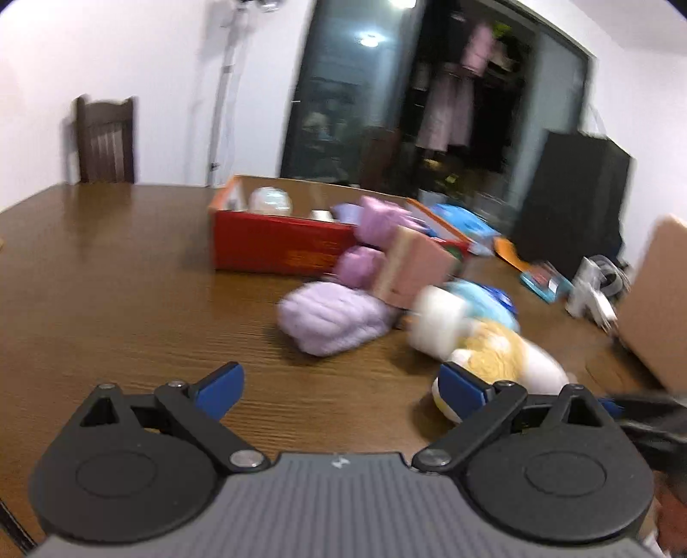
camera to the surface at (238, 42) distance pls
Approximately 1.332 metres.
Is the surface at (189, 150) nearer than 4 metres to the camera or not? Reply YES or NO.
YES
